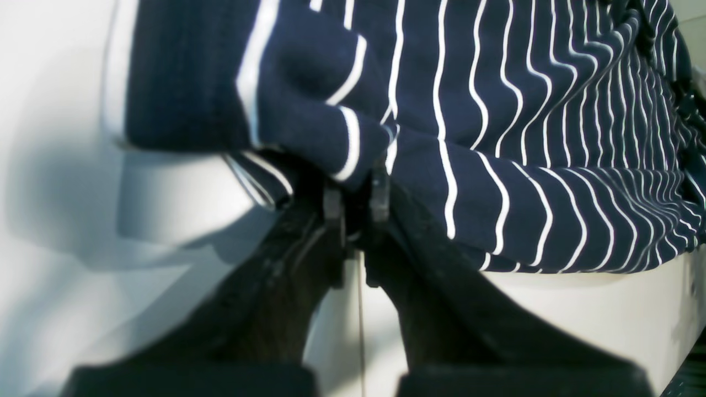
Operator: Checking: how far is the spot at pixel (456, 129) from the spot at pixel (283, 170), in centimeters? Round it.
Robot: 9 cm.
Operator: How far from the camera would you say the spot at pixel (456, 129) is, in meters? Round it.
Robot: 0.15 m.
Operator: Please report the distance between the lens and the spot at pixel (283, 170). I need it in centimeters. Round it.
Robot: 10 cm.
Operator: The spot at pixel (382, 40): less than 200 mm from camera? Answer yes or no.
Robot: Yes.
